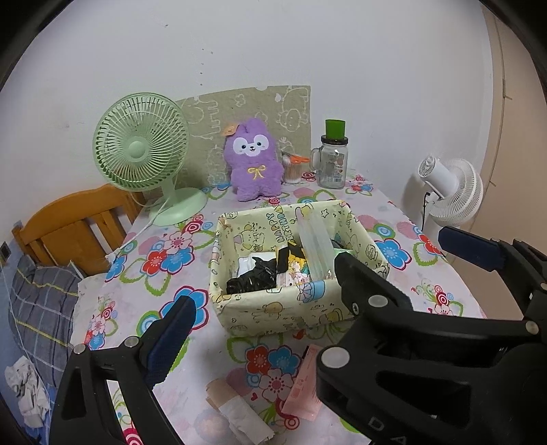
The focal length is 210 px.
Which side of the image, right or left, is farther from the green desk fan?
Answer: right
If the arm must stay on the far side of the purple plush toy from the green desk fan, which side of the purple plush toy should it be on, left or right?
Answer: right
